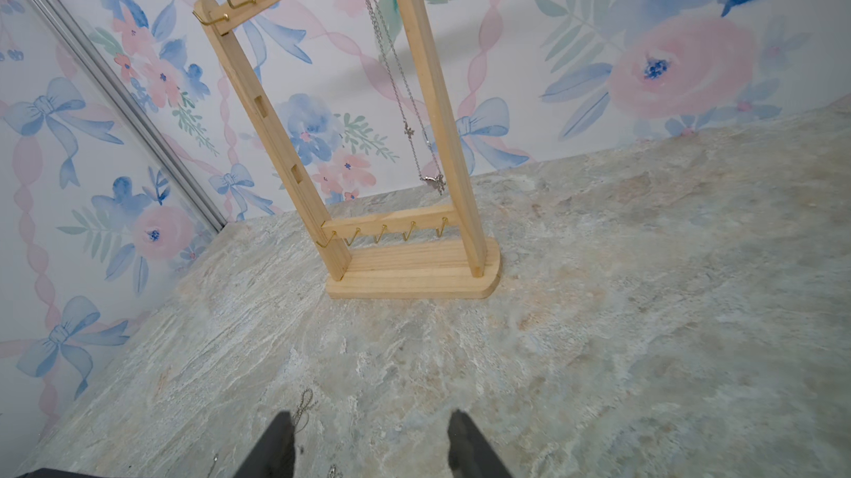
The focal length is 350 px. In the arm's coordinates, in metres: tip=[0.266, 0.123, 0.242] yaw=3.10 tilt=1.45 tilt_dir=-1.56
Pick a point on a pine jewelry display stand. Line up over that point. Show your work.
Pine jewelry display stand: pixel (412, 270)
Spot straight below the gripper: below the image
Gap right in the image ~ -0.043 m
Gap up in the image ~ 0.319 m
Image right, in the arm's axes = (cos(yaw), sin(yaw)) = (cos(3.10), sin(3.10)) = (-0.999, 0.042)
Image up, in the arm's axes = (-sin(yaw), cos(yaw)) = (-0.042, -0.999)
Move = gap right * image right + gap up * image up = -0.043 * (-0.999, 0.042) + 0.319 * (-0.042, -0.999) = (0.030, -0.320) m
Goal = tip + move = (0.266, 0.123) + (0.030, -0.320) = (0.296, -0.197) m
Distance to move = sqrt(0.030**2 + (-0.320)**2) = 0.321 m
Lined up before moving (within 0.02 m)? 0.321 >= 0.02, so no
